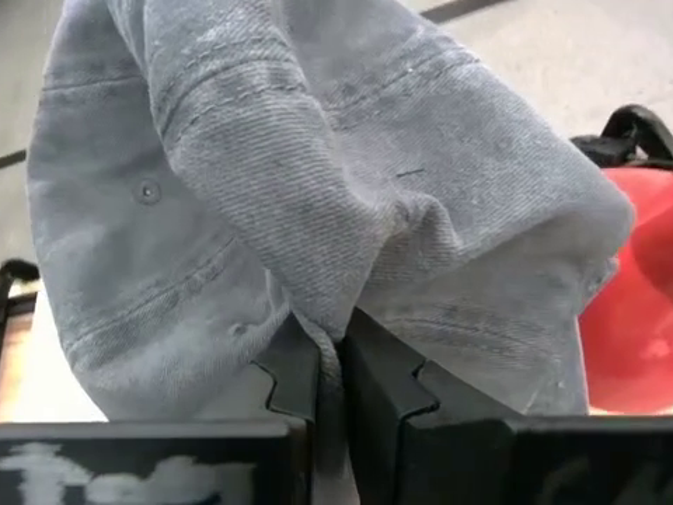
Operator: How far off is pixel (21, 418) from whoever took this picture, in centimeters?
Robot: Approximately 48.7 centimeters
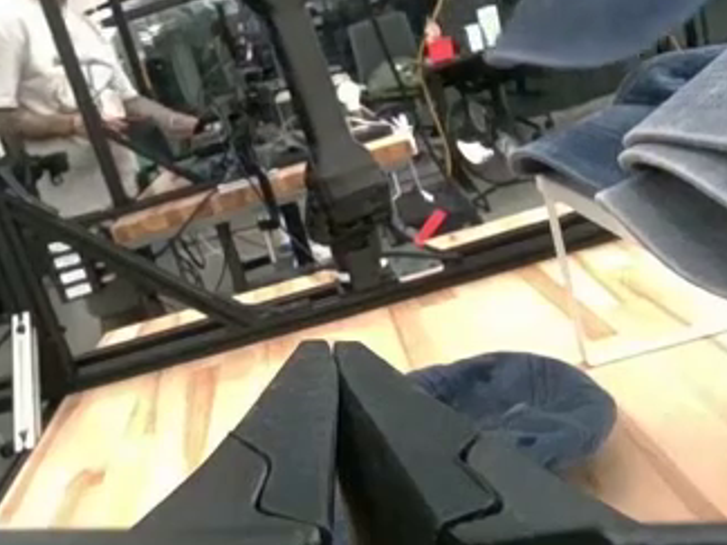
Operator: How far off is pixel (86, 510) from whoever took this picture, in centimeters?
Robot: Approximately 56.2 centimeters
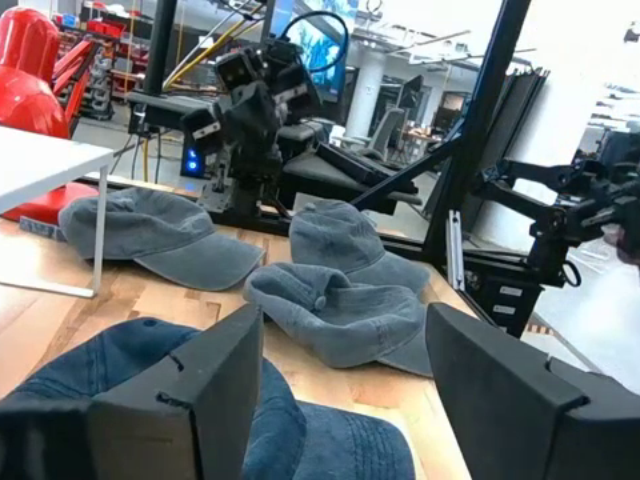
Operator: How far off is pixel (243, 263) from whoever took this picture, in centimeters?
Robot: Approximately 58.1 centimeters
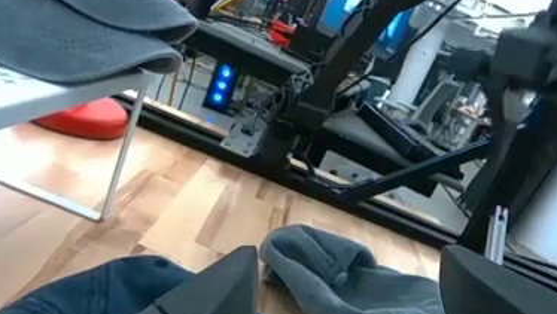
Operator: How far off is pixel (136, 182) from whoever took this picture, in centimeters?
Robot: Approximately 61.2 centimeters
